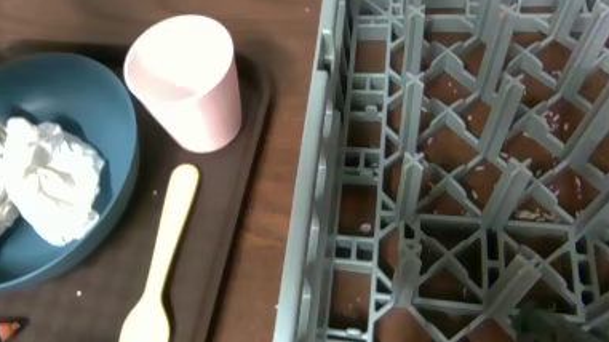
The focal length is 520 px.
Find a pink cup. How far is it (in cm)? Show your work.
Location: (179, 63)
Endpoints: (150, 28), (239, 129)
Span in the image = √((239 - 150)² + (129 - 28)²) = 135 px
Physical span ≈ 9.7 cm
Distance = focal length × physical span / span in the image = 520 × 9.7 / 135 = 37.4 cm
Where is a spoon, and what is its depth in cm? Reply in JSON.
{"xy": [144, 338], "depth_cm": 34.0}
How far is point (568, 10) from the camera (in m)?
0.377
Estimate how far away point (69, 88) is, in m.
0.440
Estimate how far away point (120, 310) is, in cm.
36.0
